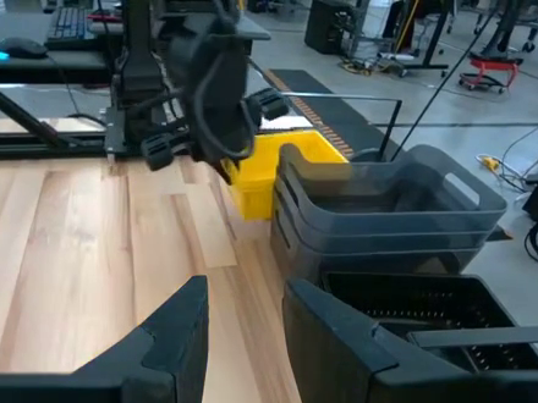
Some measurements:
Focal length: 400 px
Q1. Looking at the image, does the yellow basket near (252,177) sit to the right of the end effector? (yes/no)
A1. Yes.

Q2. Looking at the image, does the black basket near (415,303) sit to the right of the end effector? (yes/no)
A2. Yes.

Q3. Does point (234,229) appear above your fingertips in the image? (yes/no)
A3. Yes.

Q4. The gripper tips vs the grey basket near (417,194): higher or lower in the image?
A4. Lower.

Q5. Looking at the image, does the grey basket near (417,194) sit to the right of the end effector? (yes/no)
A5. Yes.

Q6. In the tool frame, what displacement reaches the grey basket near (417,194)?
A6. Right: 0.239 meters, down: 0.081 meters and forward: 0.369 meters.

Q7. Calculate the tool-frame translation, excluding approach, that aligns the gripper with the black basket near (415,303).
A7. Right: 0.188 meters and down: 0.155 meters.

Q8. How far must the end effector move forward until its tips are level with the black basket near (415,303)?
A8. 0.240 meters.

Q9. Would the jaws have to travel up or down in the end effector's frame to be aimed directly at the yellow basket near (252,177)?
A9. Down.

